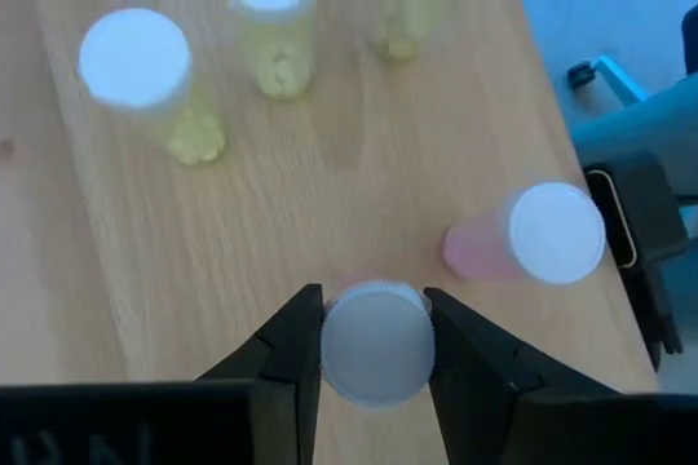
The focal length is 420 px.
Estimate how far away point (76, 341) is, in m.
0.194
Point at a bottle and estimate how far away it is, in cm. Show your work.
Location: (140, 75)
Opposite edges: (133, 121), (188, 46)
Apparent size = √((188 - 133)² + (121 - 46)²) = 93 px
Actual size ≈ 2.4 cm
Distance = focal length × actual size / apparent size = 420 × 2.4 / 93 = 10.8 cm
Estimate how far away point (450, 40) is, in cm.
17.8
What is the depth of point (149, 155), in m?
0.162
